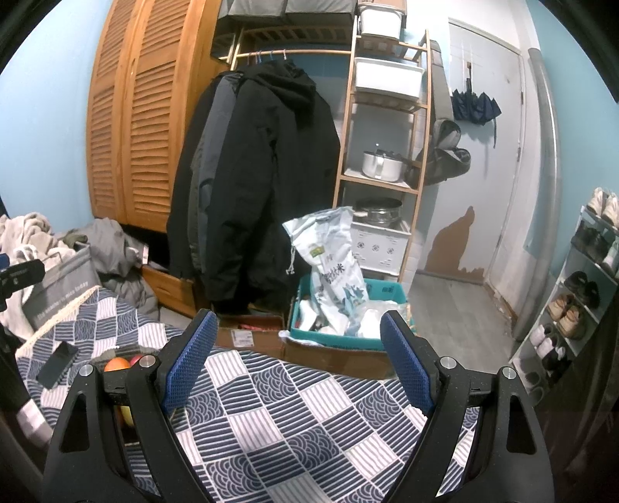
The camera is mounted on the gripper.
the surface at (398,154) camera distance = 30.5in
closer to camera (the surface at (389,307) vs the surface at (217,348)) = the surface at (217,348)
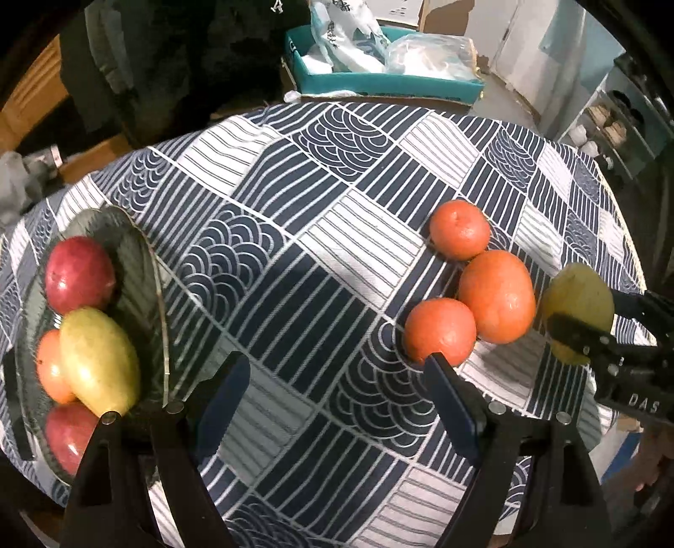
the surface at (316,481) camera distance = 4.6in
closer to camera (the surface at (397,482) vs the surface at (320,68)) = the surface at (397,482)
